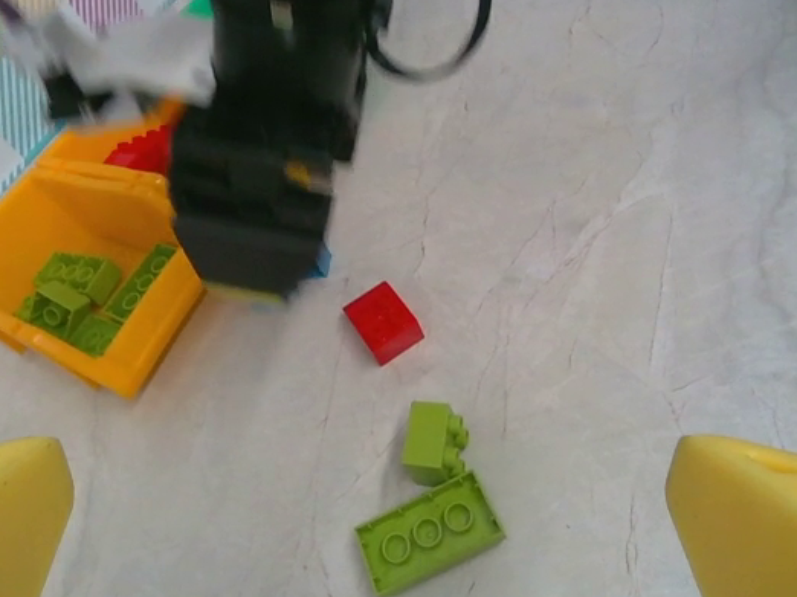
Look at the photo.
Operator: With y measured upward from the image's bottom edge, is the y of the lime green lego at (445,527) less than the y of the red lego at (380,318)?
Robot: yes
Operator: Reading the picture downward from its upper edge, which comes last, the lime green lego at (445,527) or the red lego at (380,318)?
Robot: the lime green lego
